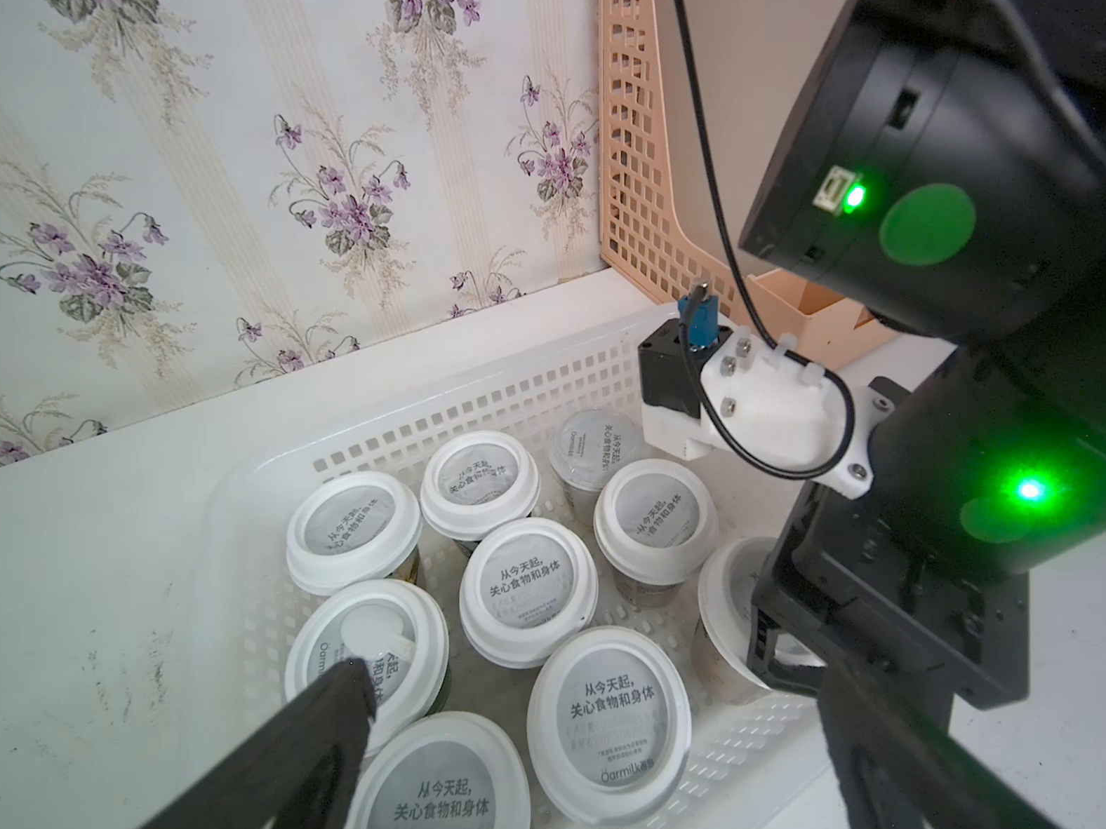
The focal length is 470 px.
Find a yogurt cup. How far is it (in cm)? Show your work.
Pixel: (530, 580)
Opposite edges: (482, 541), (566, 638)
Size in pixels = sqrt((566 - 482)^2 + (638 - 541)^2) = 128 px
Real size ≈ 6.4 cm
Distance from the camera = focal length * real size / size in pixels = 470 * 6.4 / 128 = 23.5 cm
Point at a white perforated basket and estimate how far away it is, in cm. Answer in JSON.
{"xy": [596, 381], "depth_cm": 35.5}
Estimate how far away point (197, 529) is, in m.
0.361
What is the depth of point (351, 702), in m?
0.088
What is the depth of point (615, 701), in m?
0.205
